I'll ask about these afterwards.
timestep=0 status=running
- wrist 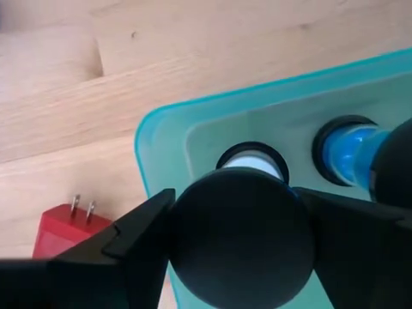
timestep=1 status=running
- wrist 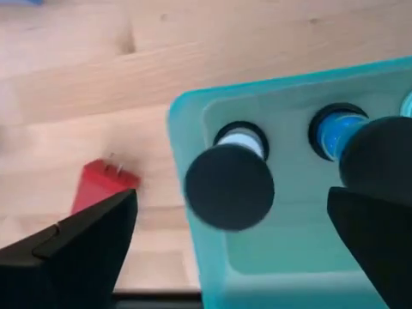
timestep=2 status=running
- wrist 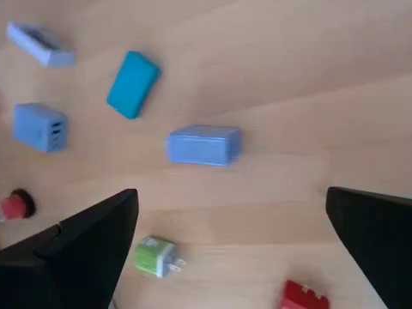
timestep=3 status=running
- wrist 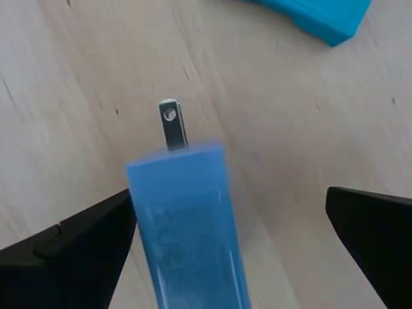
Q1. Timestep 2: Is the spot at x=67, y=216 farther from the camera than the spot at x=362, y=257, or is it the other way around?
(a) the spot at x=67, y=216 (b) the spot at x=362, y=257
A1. (a)

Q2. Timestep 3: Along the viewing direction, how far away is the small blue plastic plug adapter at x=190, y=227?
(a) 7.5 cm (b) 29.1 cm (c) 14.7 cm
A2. (a)

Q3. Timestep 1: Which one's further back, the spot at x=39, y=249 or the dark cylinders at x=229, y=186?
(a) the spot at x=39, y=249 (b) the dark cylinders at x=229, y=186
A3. (b)

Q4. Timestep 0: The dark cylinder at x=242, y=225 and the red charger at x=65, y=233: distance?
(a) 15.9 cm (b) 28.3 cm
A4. (a)

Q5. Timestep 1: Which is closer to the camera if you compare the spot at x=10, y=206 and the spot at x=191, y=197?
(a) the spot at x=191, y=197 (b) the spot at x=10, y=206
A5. (a)

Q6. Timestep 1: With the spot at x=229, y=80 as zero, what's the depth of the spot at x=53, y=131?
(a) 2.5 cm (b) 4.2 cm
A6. (b)

